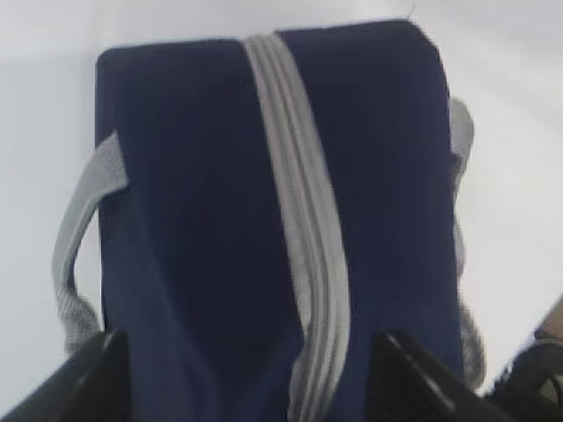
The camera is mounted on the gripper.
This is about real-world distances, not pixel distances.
pixel <41, 366> to pixel <423, 410> straight line: 324 millimetres
pixel <23, 295> to pixel <561, 100> straight line: 370 millimetres
pixel <484, 417> to pixel <195, 18> straight line: 370 millimetres
pixel <423, 410> vs pixel <137, 3> closest: Pixel <423, 410>
